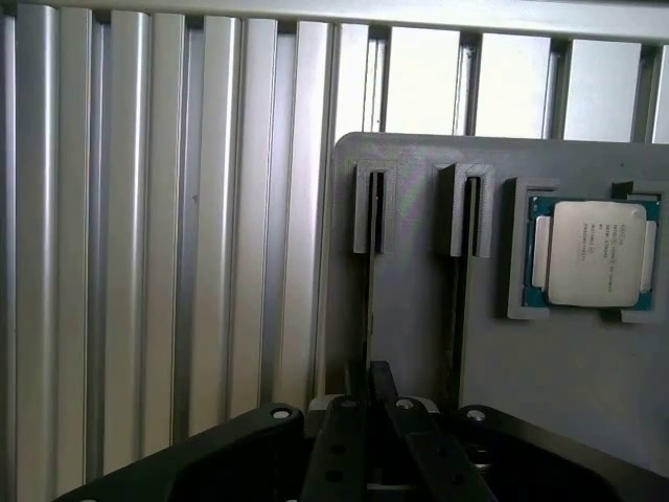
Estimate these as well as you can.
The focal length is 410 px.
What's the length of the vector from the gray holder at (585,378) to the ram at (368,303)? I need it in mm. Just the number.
104
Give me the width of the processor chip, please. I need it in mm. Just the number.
39
